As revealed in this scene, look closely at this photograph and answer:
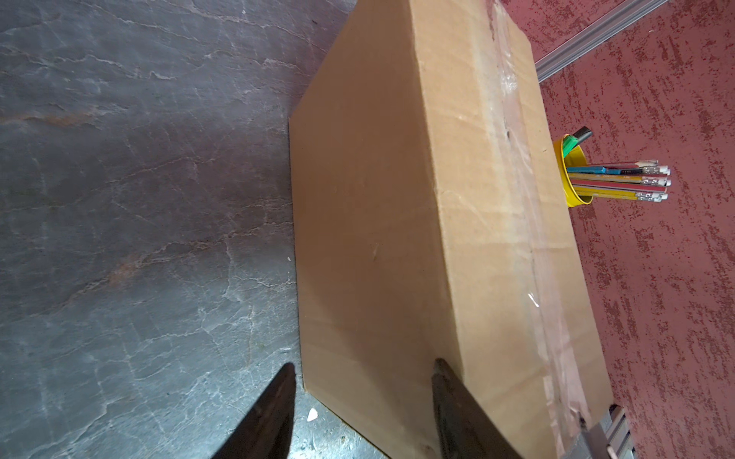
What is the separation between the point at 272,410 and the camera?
7.1 centimetres

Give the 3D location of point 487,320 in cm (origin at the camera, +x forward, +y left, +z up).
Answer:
(10.0, -4.8, -3.4)

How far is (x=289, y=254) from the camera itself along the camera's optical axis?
0.752 ft

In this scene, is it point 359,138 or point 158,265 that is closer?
point 359,138

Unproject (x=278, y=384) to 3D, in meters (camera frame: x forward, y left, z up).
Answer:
(0.081, 0.027, -0.046)

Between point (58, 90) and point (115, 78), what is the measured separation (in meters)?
0.03

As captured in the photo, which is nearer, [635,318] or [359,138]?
[359,138]

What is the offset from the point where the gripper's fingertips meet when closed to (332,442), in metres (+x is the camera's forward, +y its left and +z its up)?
(0.122, 0.026, -0.117)

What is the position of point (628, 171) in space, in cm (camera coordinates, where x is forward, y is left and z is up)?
(31.7, -32.4, 6.4)

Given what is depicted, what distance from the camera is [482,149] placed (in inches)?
4.73

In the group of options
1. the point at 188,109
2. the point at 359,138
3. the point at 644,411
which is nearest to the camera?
the point at 359,138

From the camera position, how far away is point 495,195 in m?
0.12

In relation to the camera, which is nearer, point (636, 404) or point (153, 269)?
point (153, 269)

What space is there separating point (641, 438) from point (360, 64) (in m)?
0.83

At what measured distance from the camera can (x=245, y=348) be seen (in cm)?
19.6

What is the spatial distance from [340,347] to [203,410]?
0.346ft

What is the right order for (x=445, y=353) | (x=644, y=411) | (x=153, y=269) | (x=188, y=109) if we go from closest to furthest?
(x=445, y=353) → (x=153, y=269) → (x=188, y=109) → (x=644, y=411)

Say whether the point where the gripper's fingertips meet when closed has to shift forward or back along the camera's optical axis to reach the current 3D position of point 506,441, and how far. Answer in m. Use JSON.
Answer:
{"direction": "back", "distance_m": 0.034}

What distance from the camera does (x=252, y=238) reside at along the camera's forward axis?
0.21 meters

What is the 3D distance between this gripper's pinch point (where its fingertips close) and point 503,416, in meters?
0.05

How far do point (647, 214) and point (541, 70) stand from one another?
1.230ft

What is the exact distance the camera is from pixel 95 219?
16.6 centimetres

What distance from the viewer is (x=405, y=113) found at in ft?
0.37

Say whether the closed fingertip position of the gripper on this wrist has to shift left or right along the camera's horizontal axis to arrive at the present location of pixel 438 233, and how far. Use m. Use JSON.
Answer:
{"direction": "right", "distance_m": 0.029}

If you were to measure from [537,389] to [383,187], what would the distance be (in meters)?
0.10

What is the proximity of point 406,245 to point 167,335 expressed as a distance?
173 mm

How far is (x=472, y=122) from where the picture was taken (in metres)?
0.12
